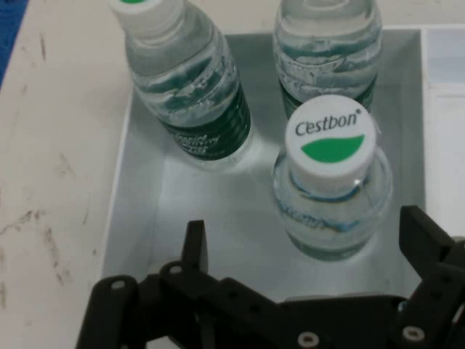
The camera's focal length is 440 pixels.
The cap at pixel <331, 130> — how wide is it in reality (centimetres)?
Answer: Around 3.3 centimetres across.
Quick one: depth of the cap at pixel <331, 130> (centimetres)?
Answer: Looks like 16.5 centimetres.
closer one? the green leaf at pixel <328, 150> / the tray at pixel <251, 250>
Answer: The green leaf is closer to the camera.
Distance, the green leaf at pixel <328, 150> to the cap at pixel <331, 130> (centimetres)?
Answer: That's roughly 0.8 centimetres.
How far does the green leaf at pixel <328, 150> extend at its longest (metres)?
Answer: It's 0.020 metres long.
